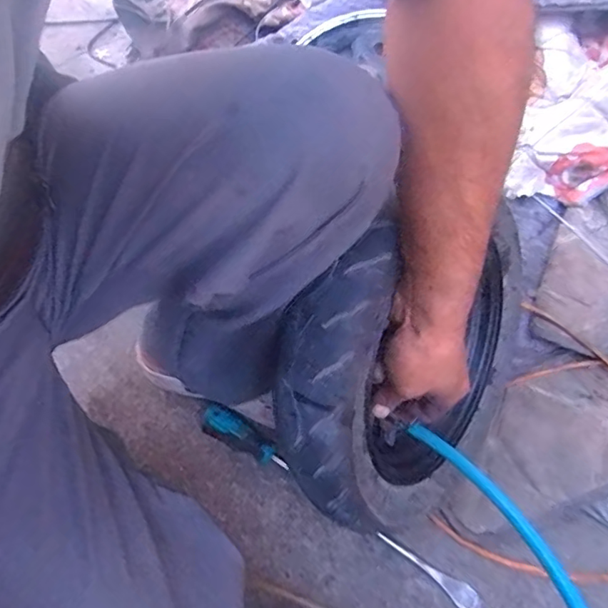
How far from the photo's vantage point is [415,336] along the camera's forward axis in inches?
16.52

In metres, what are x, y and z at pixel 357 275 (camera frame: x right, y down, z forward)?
(0.041, -0.024, 0.413)

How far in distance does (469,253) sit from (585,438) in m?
0.413

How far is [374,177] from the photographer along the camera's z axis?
12.93 inches

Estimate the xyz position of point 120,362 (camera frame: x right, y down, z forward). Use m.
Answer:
(-0.268, 0.082, 0.774)

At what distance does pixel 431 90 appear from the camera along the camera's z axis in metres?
0.302

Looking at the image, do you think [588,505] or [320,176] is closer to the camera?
[320,176]

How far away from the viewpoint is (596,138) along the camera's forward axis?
27.14 inches

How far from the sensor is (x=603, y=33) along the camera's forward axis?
2.444 ft

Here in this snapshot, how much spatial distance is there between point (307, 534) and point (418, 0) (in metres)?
0.575

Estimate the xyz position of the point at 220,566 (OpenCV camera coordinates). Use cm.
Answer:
(-6.0, 18.3, 39.6)

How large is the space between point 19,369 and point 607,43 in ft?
2.825

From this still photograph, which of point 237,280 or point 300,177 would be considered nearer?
point 300,177

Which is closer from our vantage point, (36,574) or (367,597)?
(36,574)

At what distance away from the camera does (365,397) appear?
44.4 cm

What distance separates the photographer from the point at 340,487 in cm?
45.4

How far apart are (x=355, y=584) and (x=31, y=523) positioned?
40.2 centimetres

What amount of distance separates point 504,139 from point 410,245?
3.97 inches

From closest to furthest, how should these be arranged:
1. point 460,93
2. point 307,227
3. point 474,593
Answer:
point 460,93, point 307,227, point 474,593

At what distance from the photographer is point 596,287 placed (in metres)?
0.694

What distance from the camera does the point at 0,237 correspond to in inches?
15.10

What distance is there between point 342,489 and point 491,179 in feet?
0.895

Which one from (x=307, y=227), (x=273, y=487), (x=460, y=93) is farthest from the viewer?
(x=273, y=487)
